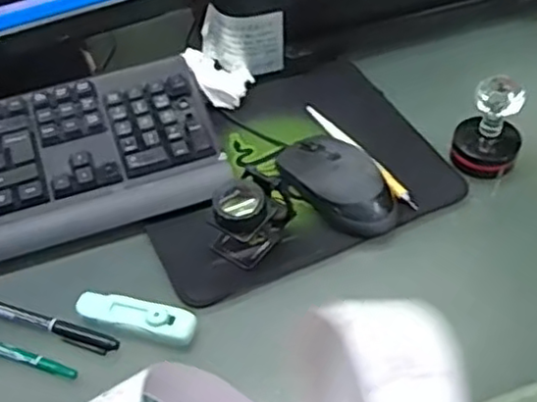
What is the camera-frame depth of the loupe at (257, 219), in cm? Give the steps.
Edges: (212, 250), (281, 182)
True size across the view ≈ 7.4 cm
Size in pixels = √((281 − 212)² + (250 − 182)²) = 97 px
Focal length ≈ 670 px
Distance = focal length × true size / size in pixels = 670 × 7.4 / 97 = 51.1 cm
